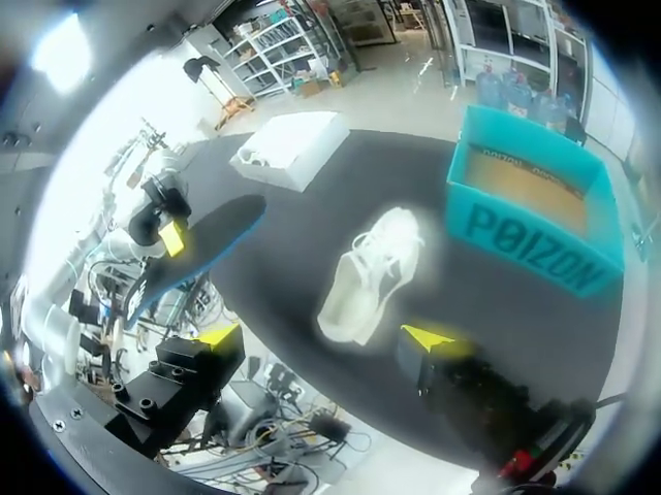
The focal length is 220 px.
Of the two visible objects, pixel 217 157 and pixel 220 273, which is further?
pixel 217 157

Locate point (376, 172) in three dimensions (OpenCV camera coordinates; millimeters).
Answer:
(142, -207, 546)

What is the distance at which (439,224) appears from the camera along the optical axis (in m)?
0.42

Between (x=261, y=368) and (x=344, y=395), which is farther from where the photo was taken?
(x=261, y=368)

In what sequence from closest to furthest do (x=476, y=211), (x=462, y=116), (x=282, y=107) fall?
(x=476, y=211) → (x=462, y=116) → (x=282, y=107)

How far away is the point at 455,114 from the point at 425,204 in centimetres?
197.5

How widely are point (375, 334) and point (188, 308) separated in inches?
78.85

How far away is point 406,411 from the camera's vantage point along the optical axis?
0.29m

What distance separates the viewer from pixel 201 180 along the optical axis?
3.473 feet

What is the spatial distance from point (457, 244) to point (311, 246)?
33.3 cm

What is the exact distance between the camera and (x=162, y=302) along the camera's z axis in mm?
1538

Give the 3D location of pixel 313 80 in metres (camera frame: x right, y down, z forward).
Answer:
(-0.152, -2.623, 2.633)

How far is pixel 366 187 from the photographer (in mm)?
541

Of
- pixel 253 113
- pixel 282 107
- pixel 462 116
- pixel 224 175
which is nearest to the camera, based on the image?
pixel 224 175

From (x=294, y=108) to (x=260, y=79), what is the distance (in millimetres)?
2293

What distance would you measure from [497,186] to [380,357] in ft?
1.52

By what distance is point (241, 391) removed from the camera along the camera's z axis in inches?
36.41

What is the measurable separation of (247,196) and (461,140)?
389mm

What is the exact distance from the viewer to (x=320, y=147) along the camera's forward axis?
0.60 metres

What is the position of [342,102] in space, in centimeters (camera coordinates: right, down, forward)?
(24.8, -191.8, 236.1)

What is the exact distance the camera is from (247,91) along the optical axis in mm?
3874

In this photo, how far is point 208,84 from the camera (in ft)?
10.30

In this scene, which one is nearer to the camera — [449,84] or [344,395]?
[344,395]
